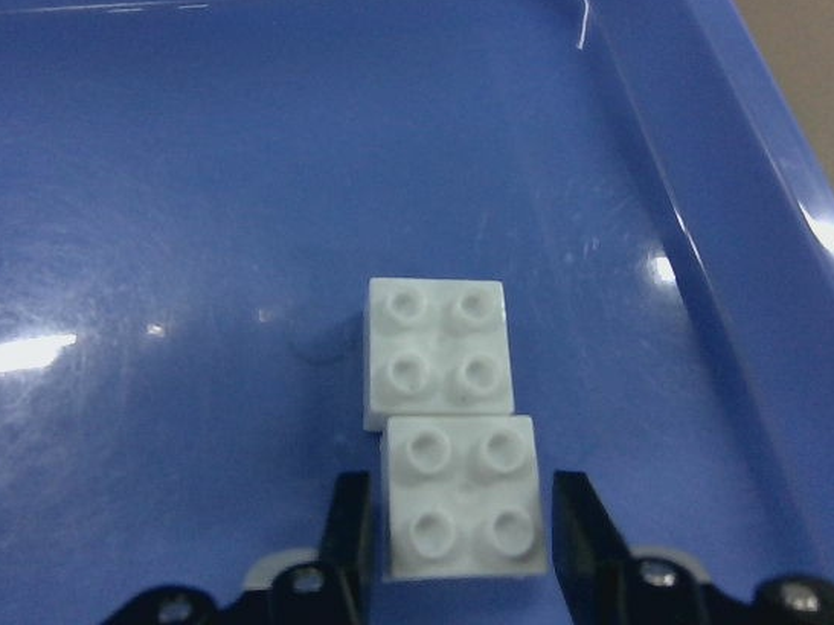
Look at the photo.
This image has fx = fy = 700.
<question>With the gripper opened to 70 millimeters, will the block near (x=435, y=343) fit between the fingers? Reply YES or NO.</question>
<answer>YES</answer>
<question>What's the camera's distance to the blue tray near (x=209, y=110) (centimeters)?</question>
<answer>About 20.3 centimeters</answer>
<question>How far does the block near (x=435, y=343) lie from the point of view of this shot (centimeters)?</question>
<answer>About 16.0 centimeters</answer>
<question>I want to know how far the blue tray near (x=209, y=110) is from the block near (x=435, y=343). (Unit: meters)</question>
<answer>About 0.099 meters</answer>
